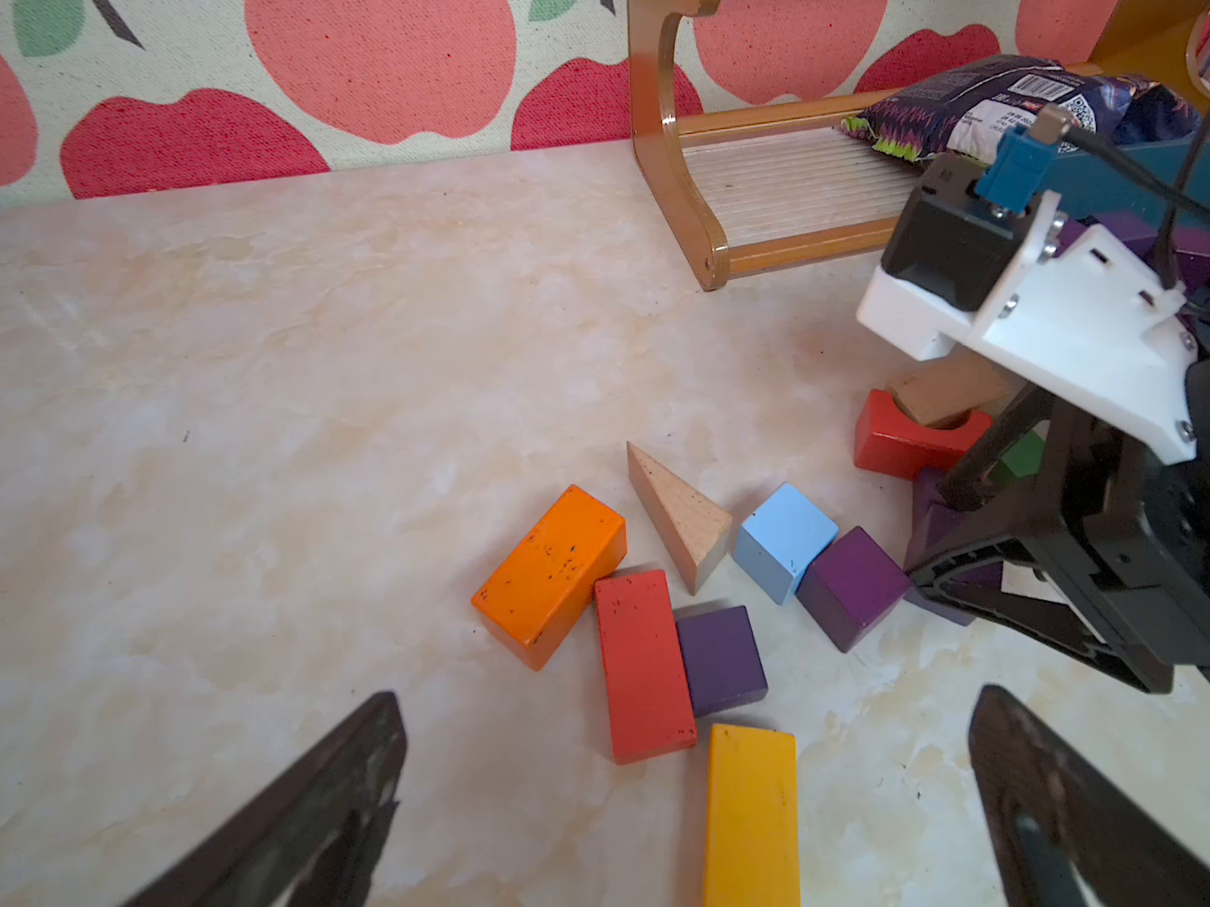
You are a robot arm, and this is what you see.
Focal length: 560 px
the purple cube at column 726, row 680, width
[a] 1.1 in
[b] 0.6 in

[a] 1.1 in

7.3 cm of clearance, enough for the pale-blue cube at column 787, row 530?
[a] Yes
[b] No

[a] Yes

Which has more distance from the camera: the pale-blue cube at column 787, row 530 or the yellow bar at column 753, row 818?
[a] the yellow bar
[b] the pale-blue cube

[b] the pale-blue cube

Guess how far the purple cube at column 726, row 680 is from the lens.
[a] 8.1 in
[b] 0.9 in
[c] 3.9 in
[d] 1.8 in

[a] 8.1 in

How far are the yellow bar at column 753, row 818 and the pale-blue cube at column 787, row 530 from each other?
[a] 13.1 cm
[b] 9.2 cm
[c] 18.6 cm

[b] 9.2 cm

